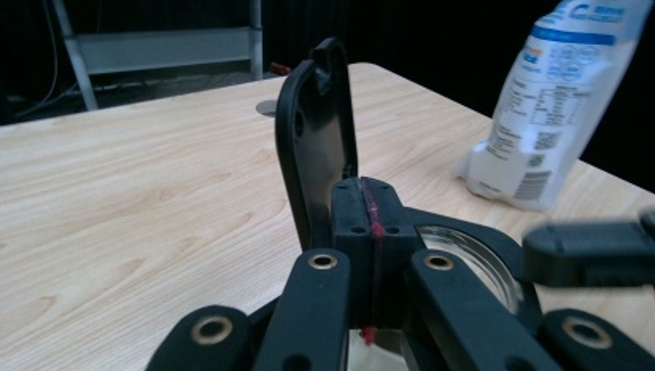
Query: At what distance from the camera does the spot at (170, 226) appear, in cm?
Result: 25.9
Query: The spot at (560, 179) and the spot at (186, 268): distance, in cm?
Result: 31.4
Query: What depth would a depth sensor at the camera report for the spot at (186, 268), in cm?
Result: 23.1
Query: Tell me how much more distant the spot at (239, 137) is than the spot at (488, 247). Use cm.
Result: 20.4
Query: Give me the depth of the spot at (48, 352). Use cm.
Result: 18.0
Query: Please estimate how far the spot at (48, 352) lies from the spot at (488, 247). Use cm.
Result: 23.2
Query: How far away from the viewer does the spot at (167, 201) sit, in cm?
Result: 28.0
